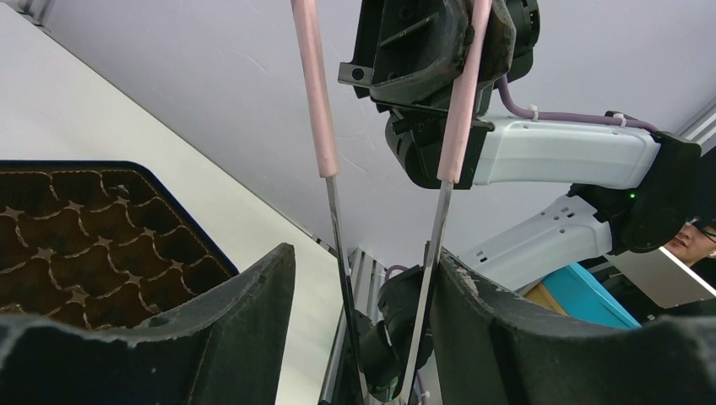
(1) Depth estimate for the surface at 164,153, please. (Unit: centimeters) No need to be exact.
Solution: Somewhere near 55 centimeters.
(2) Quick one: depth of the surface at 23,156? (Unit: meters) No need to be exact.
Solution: Estimated at 0.38 meters.
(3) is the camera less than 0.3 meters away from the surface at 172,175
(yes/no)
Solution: No
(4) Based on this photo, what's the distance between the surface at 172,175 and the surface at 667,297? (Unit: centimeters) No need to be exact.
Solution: It's about 114 centimeters.
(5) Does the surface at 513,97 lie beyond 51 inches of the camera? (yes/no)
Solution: No
